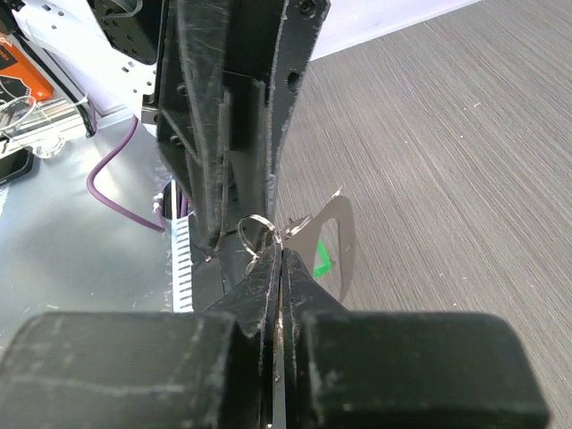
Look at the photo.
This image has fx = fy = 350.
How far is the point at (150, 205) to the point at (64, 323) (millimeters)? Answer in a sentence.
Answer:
Measured point to point, the point at (150, 205) and the point at (64, 323) are 550 mm apart.
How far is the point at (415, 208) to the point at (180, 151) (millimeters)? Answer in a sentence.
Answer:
Measured point to point, the point at (415, 208) and the point at (180, 151) are 325 mm apart.
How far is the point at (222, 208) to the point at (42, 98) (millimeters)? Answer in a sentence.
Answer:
Measured point to point, the point at (222, 208) and the point at (42, 98) are 915 mm apart.
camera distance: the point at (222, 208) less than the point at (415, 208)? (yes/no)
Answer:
Yes.
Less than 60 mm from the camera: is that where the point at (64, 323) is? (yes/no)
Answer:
Yes.
